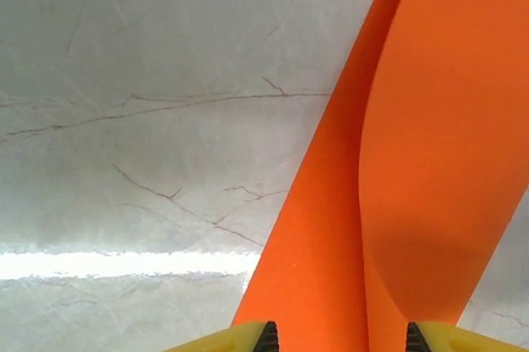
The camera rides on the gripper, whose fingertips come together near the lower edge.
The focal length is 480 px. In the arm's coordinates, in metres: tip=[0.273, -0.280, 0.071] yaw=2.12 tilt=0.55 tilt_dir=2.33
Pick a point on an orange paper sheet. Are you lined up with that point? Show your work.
Orange paper sheet: pixel (481, 35)
Spot straight below the gripper: (244, 236)
Error right in the image ≈ 0.081 m
Error up in the image ≈ 0.052 m
Image right, in the arm's axes = (cos(yaw), sin(yaw)) = (cos(2.12), sin(2.12)) = (-0.522, 0.853)
Image up, in the arm's axes = (-sin(yaw), cos(yaw)) = (-0.853, -0.522)
Move = error right × image right + error up × image up = 0.081 × (-0.522, 0.853) + 0.052 × (-0.853, -0.522) = (-0.087, 0.042) m
New position = tip + move = (0.273, -0.280) + (-0.087, 0.042) = (0.186, -0.238) m
Length of the move = √((-0.087)² + 0.042²) = 0.097 m
Lined up (within 0.02 m)? 0.097 ≥ 0.02, so no
